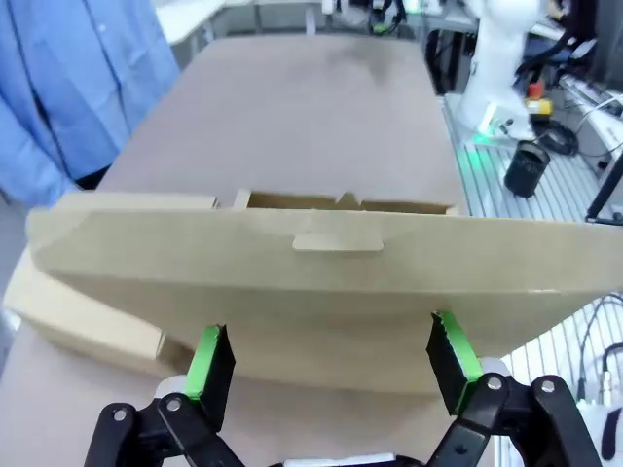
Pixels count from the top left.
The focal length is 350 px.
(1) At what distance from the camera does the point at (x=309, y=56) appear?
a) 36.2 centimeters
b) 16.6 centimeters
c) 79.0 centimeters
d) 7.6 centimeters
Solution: c
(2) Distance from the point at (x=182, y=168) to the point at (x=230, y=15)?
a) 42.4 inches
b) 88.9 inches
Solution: b
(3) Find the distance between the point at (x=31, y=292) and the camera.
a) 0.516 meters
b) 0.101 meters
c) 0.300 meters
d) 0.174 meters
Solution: c
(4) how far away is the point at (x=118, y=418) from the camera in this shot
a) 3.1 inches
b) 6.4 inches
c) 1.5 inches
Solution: a
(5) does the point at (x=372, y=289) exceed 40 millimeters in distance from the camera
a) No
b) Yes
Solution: b
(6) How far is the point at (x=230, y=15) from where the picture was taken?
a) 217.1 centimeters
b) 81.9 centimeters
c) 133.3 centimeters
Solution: a
